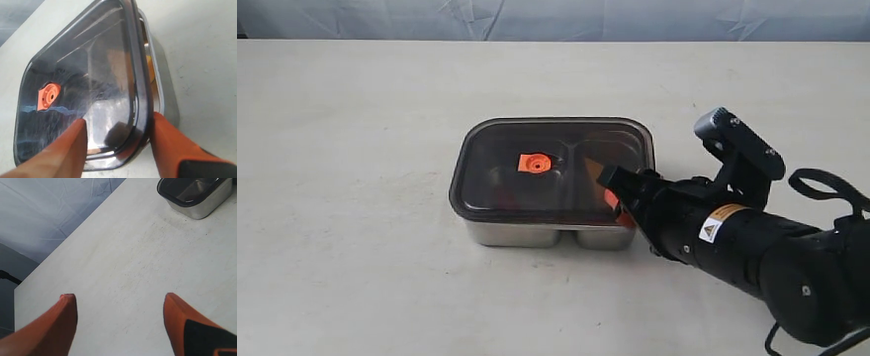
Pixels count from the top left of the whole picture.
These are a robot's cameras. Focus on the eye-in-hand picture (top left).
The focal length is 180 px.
Which of pixel (107, 81) and pixel (138, 108) is at the front, depth-wise?
Options: pixel (138, 108) | pixel (107, 81)
pixel (138, 108)
Depth-wise, pixel (215, 70) or pixel (71, 168): which comes first?
Options: pixel (215, 70) | pixel (71, 168)
pixel (71, 168)
how far apart pixel (215, 70) and pixel (107, 81)
Options: 4 inches | 2 inches
4 inches
Is pixel (203, 23) in excess of 4 inches from the lens?
Options: Yes | No
Yes
